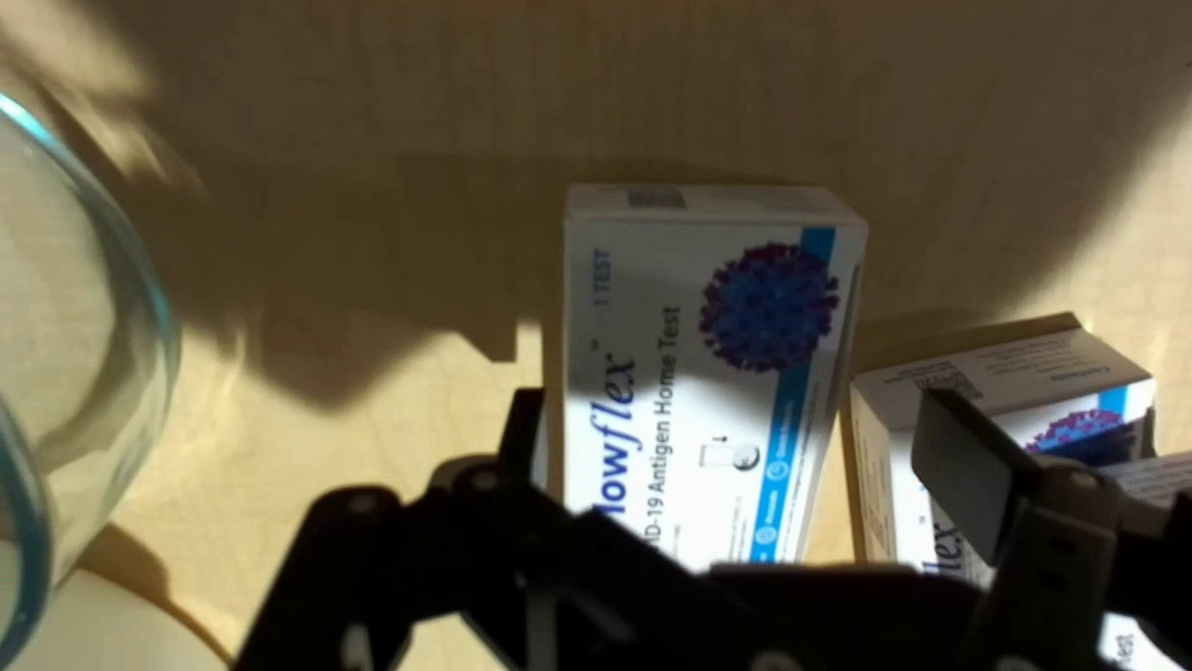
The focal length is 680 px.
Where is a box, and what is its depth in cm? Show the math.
Location: (713, 268)
Endpoints: (564, 375), (842, 380)
Size in pixels = √((842 − 564)² + (380 − 375)²) = 278 px
Real size ≈ 6.6 cm
Depth = focal length × real size ÷ size in pixels = 680 × 6.6 ÷ 278 = 16.1 cm
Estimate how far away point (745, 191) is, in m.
0.166
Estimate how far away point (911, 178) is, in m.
0.172
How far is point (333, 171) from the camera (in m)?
0.168
